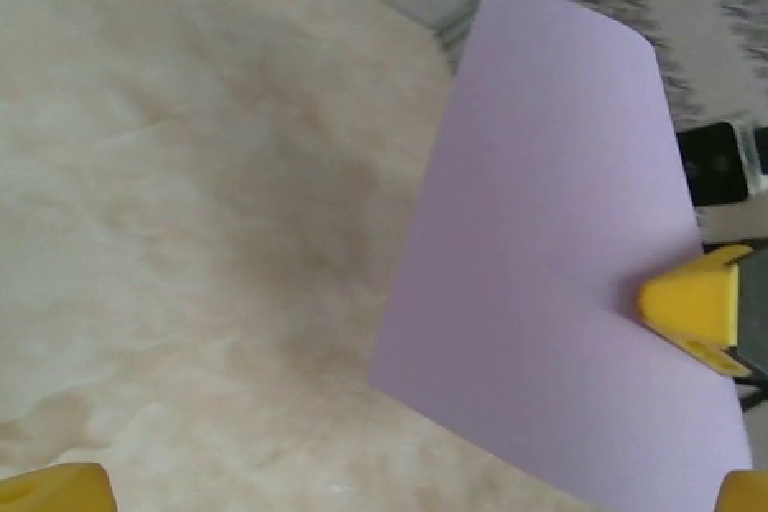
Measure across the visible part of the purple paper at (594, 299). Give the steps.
Actual span: about 17.2 cm
Opposite edges: (539, 477), (662, 84)
Apparent span = sqrt((662 - 539)^2 + (477 - 84)^2) = 412 px
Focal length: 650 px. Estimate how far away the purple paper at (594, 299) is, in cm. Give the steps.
Distance from the camera = focal length * actual span / apparent span = 650 * 17.2 / 412 = 27.1 cm
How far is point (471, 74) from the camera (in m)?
0.27
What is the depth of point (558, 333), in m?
0.26
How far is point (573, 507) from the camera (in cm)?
58.6
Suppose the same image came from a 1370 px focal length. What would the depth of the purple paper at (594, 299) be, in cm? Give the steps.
Distance from the camera = focal length * actual span / apparent span = 1370 * 17.2 / 412 = 57.2 cm
